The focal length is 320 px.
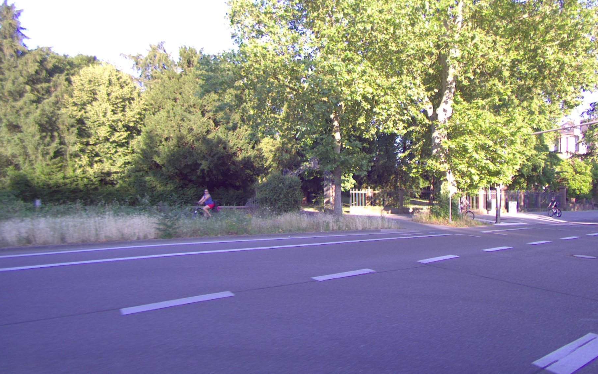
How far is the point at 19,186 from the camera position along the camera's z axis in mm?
23653

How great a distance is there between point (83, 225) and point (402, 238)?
32.8 feet

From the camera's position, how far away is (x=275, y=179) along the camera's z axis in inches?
986

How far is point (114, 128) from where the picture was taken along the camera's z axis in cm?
3155

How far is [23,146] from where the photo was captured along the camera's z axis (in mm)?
23972

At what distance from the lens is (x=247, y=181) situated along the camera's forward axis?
112 ft

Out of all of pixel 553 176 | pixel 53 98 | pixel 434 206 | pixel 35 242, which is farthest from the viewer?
pixel 553 176

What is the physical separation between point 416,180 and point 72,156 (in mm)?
38621

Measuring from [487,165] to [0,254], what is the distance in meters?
20.6

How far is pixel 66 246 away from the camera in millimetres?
8877

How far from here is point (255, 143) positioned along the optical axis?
34.1 metres

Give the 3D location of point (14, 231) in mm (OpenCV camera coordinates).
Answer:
(-7609, 1134, 8818)

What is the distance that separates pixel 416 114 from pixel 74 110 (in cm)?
2855

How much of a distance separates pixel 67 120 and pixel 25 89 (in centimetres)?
378

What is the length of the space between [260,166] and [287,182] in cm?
796

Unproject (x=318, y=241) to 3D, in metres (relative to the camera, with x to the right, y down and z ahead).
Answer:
(0.63, 1.65, 10.24)

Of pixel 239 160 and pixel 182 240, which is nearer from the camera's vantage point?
pixel 182 240

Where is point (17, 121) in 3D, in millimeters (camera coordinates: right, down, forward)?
(-20290, -4513, 23797)

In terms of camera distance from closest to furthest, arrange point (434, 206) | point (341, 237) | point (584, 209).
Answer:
point (341, 237) < point (434, 206) < point (584, 209)

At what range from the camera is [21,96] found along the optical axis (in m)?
24.9

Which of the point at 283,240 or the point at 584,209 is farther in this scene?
the point at 584,209

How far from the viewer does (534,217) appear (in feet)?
79.9

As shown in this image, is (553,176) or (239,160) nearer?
(239,160)
